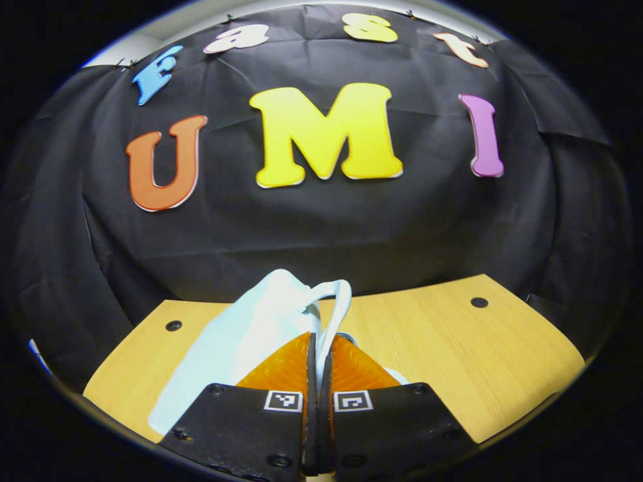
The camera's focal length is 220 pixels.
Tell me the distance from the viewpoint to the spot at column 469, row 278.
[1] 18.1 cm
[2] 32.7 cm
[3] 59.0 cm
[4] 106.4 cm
[3]
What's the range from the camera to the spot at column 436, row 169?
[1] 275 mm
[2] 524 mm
[2]
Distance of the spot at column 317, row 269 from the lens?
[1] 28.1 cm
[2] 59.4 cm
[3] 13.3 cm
[2]
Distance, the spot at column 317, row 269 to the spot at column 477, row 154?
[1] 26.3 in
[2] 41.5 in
[1]
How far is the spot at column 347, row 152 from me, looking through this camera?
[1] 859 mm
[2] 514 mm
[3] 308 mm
[2]
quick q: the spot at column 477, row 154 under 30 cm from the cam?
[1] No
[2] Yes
[1]
